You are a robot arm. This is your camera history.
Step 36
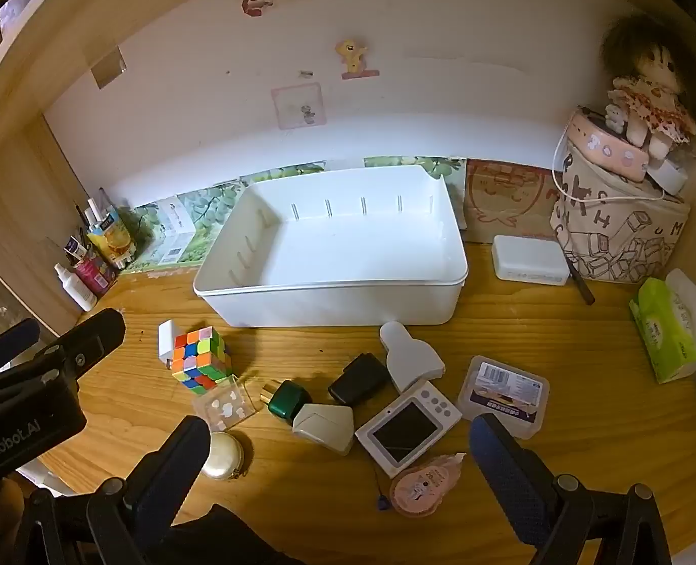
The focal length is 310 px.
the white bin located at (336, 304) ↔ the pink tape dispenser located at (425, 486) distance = 8 in
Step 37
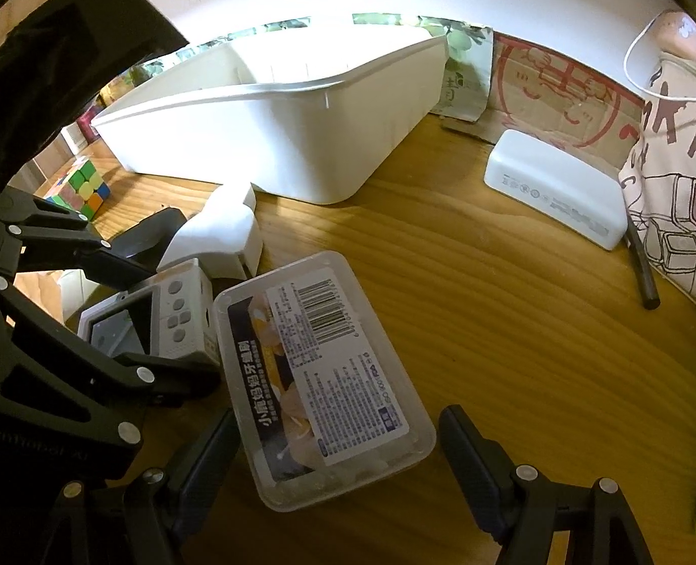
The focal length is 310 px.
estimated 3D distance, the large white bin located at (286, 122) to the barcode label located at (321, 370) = 5 in
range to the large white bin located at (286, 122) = 6 in
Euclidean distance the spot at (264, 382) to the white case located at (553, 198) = 8 in
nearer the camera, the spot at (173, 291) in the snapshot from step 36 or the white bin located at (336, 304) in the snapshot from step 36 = the white bin located at (336, 304) in the snapshot from step 36
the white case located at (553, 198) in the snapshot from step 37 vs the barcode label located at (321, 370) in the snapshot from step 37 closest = the barcode label
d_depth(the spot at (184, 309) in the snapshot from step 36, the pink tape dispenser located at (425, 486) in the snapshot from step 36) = 9 in
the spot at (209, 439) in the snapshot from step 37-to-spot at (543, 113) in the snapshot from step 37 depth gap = 6 in
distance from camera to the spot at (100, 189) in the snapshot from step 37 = 10 in
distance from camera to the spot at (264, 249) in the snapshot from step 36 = 20 in
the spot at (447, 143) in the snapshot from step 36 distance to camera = 16 in
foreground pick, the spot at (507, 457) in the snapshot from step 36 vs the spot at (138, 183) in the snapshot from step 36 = the spot at (507, 457) in the snapshot from step 36
